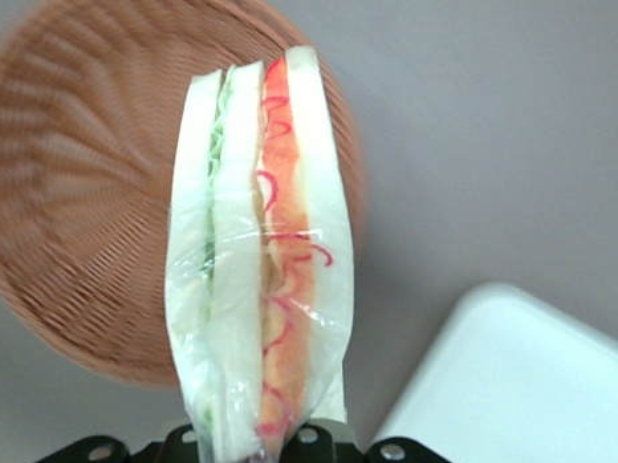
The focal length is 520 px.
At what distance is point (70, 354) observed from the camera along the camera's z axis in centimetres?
38.0

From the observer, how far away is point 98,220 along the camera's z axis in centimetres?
40.6

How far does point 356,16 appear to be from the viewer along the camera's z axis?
374 millimetres

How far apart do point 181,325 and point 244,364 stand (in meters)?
0.020

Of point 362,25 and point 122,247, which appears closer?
point 362,25

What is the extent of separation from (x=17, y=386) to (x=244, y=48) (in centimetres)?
35.4

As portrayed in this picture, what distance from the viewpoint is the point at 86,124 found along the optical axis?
394 millimetres

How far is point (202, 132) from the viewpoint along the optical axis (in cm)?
16.6

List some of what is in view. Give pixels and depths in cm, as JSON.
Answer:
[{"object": "reddish wicker basket", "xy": [74, 195], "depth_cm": 40.5}, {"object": "sandwich", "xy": [264, 263], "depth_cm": 13.9}]

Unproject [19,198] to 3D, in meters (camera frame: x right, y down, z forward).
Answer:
(-0.227, -0.026, 0.397)

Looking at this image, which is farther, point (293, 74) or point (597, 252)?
point (597, 252)

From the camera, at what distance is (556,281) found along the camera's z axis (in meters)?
0.392

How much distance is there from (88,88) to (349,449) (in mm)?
361

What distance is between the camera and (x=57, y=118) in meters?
0.395

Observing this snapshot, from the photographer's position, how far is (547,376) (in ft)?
1.322

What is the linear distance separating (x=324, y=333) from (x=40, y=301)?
1.101 ft

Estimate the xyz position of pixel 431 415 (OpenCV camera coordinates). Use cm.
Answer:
(9.9, 15.0, 41.8)

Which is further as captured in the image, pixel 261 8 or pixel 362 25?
pixel 362 25
